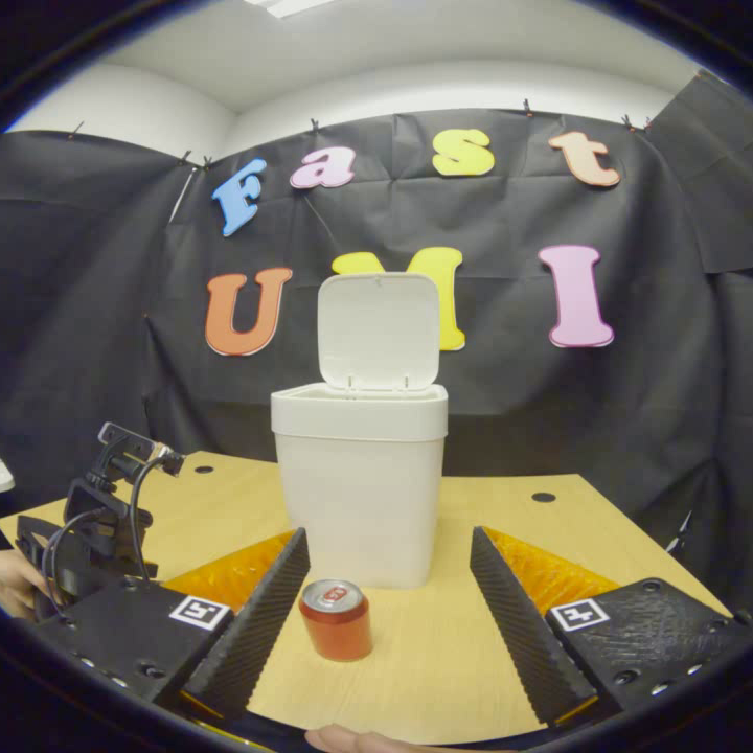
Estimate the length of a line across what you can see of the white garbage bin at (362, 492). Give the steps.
Physical size: about 19.3 cm
Opposite edges: (272, 430), (447, 430)
Apparent size = 447 - 272 = 175 px
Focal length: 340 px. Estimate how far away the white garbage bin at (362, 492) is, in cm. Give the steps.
Depth = focal length * physical size / apparent size = 340 * 19.3 / 175 = 37.5 cm
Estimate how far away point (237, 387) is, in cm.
93.3
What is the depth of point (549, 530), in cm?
51.3
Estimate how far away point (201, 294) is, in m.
0.953
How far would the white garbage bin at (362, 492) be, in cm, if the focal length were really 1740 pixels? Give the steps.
Depth = focal length * physical size / apparent size = 1740 * 19.3 / 175 = 191.9 cm
